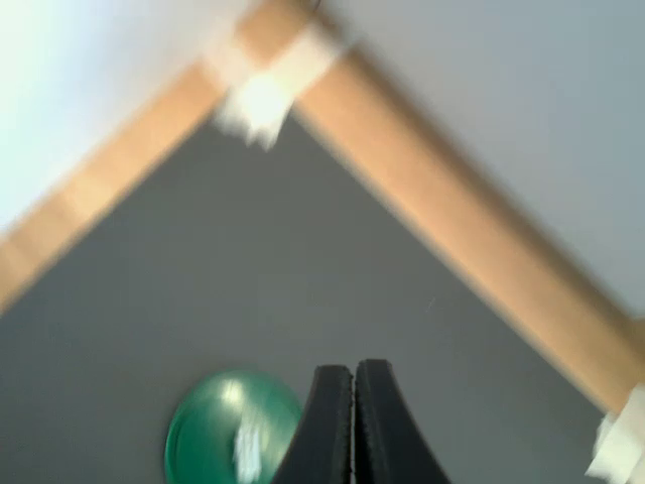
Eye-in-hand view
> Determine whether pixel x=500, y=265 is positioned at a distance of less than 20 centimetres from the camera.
No.
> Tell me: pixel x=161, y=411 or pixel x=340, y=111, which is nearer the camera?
Pixel x=161, y=411.
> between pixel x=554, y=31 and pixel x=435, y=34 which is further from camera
Pixel x=435, y=34.
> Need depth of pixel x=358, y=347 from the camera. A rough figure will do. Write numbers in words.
Forty-two centimetres.
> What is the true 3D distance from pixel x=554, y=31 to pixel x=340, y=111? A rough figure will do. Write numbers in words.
Sixteen centimetres.
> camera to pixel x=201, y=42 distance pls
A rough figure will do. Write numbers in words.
Forty-two centimetres.
